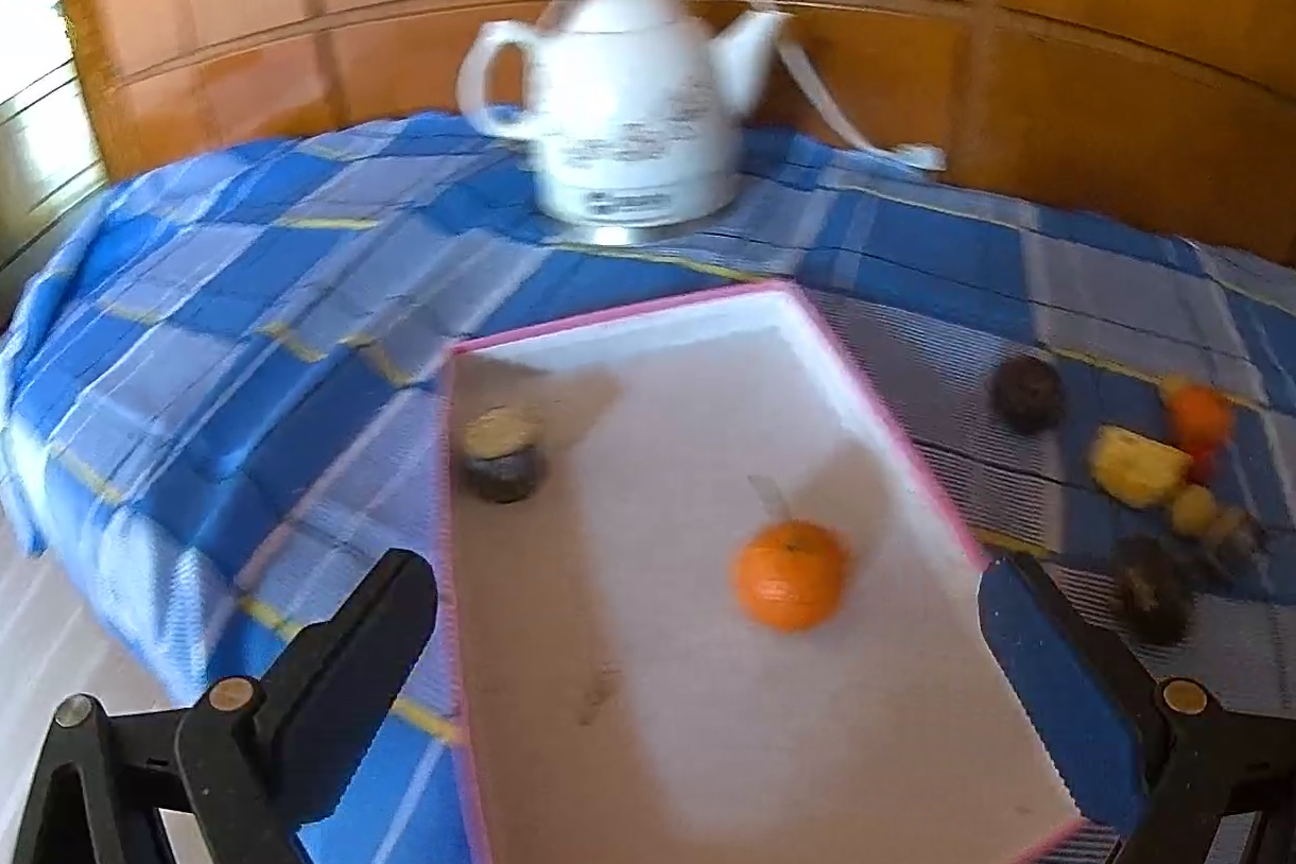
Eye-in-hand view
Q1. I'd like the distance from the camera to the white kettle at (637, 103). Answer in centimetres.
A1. 40 cm

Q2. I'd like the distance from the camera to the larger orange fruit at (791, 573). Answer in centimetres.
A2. 21 cm

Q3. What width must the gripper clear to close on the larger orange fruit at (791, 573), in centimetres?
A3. 4 cm

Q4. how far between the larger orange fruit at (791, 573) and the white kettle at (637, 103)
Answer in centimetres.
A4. 31 cm

